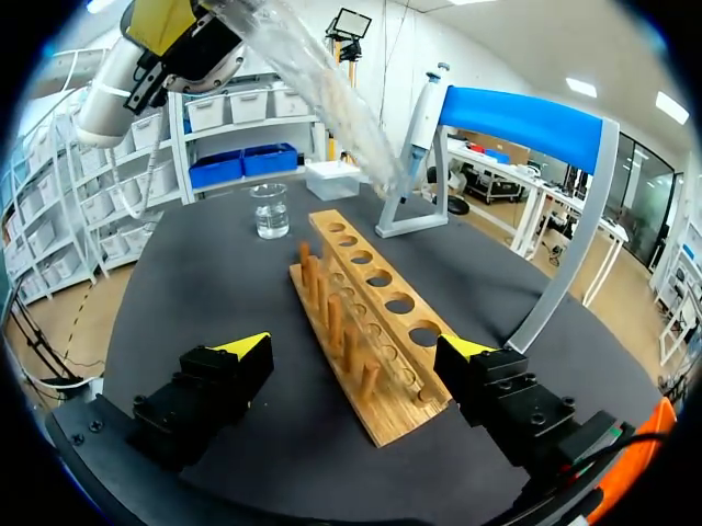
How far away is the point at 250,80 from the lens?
4.623 feet

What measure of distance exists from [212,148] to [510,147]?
349.9 cm

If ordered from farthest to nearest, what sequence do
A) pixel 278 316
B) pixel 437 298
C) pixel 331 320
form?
pixel 437 298, pixel 278 316, pixel 331 320

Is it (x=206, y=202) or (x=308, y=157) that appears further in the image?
(x=308, y=157)

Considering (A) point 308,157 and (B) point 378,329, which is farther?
(A) point 308,157

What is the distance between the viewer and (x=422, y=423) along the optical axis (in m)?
0.15

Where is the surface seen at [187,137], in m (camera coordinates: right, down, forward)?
(-1.197, -0.841, 1.153)

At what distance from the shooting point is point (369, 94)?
203.7 centimetres

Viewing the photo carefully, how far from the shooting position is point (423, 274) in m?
0.32

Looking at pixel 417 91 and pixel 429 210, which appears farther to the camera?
pixel 417 91

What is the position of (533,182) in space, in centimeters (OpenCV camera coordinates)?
(126.0, -52.2, 122.1)

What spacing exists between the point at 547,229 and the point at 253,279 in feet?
11.64

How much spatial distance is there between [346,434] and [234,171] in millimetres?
1722

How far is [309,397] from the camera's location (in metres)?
0.17

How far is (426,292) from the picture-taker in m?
0.29

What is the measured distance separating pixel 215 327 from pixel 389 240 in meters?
0.30

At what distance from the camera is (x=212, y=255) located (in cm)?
33.8

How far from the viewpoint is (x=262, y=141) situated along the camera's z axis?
1.90m

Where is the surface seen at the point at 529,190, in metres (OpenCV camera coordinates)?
(3.050, -1.160, 3.109)

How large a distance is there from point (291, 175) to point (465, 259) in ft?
6.61

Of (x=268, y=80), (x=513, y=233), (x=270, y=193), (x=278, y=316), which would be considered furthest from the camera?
(x=513, y=233)

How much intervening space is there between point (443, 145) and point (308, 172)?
1.119 feet

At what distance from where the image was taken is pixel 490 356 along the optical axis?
0.07 meters
